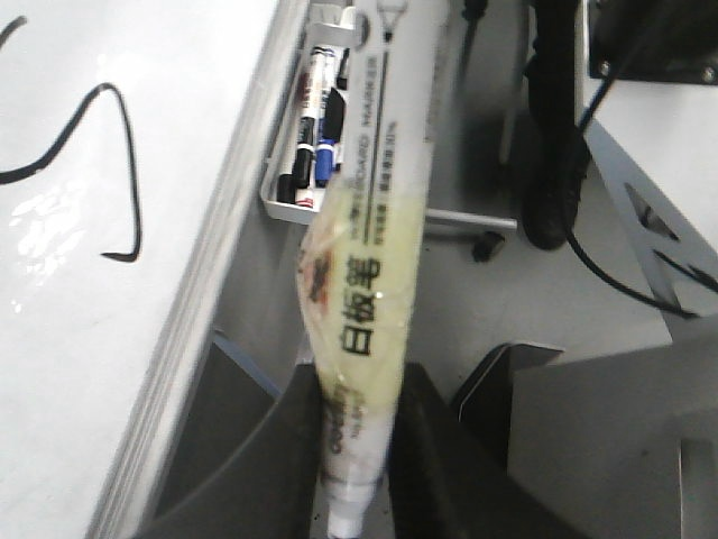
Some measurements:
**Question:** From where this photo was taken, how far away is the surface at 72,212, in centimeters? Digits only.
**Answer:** 21.6

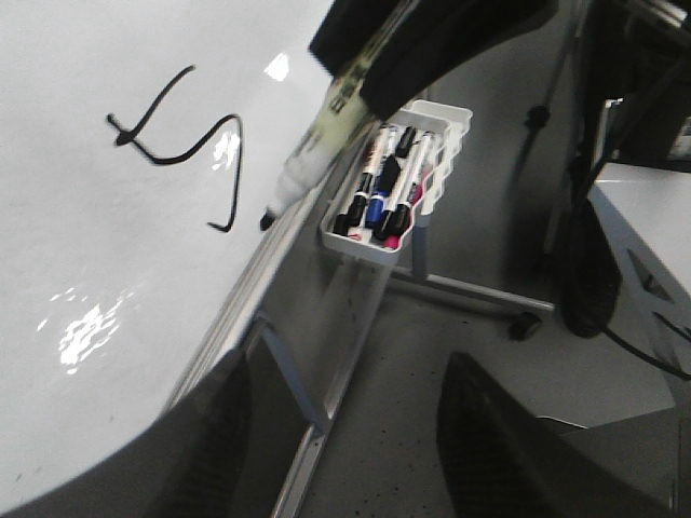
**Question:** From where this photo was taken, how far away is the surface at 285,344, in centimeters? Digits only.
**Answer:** 51.1

